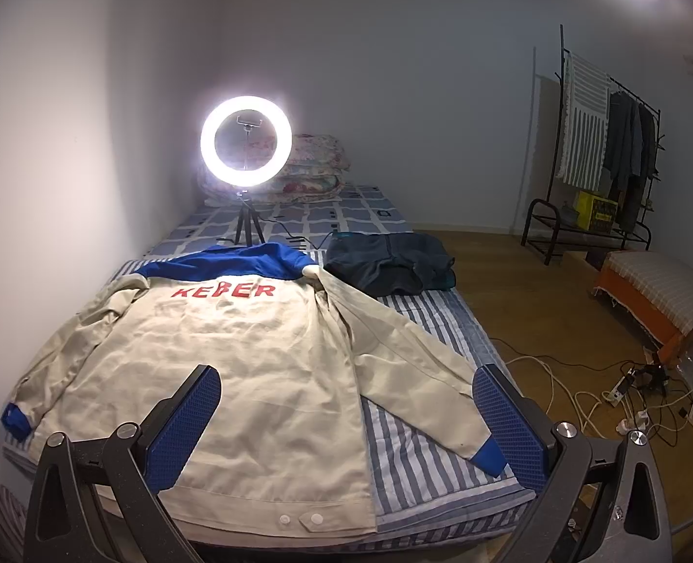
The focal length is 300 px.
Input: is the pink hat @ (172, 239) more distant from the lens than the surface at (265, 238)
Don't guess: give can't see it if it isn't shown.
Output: can't see it
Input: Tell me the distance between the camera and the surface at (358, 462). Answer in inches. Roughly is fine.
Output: About 13 inches
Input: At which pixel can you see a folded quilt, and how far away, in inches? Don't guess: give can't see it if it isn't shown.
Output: (314, 170), 53 inches
